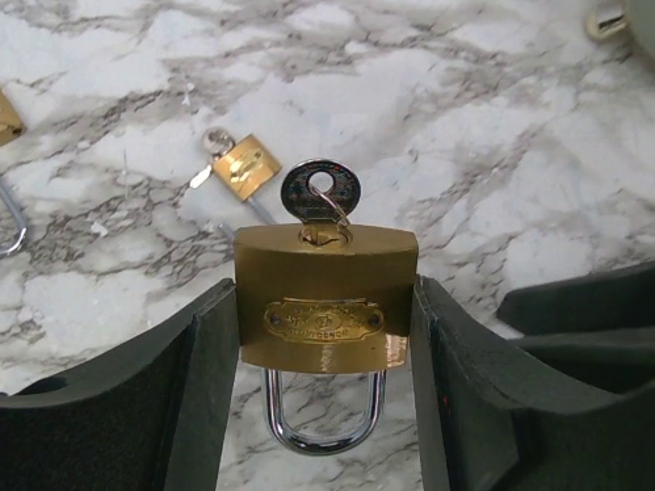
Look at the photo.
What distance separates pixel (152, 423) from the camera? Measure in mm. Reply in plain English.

Pixel (152, 423) sits 80 mm from the camera.

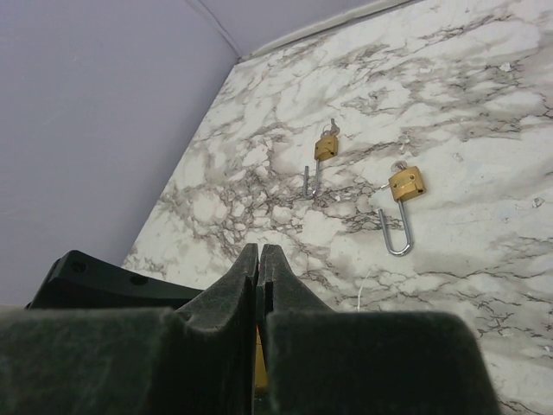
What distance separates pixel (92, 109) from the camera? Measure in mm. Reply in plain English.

Pixel (92, 109) sits 641 mm from the camera.

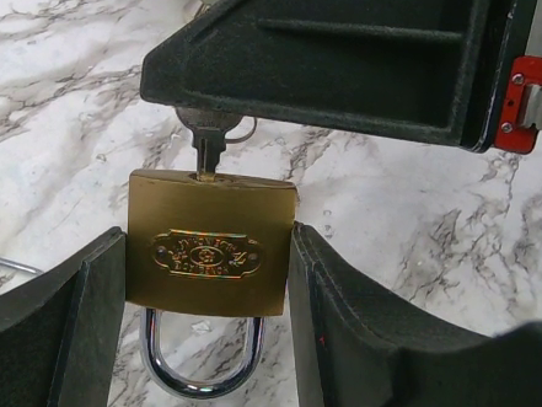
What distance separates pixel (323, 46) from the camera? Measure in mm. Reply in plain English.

Pixel (323, 46) sits 121 mm from the camera.

